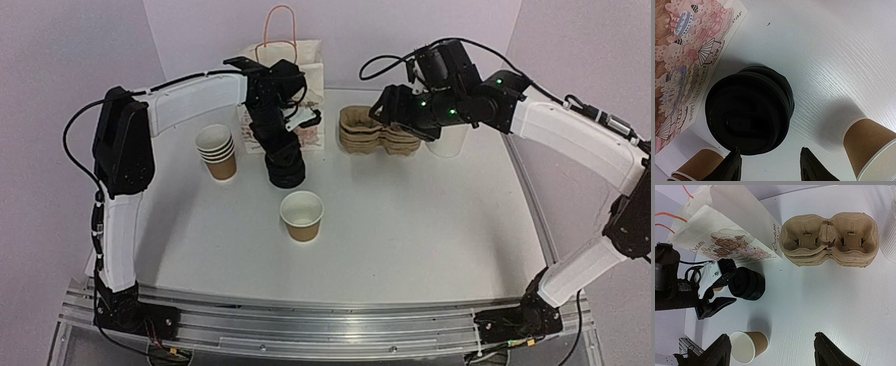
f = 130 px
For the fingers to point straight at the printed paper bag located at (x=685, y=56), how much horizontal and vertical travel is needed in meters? 0.079 m left, 0.073 m up
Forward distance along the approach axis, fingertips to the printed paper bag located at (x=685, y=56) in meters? about 0.038 m
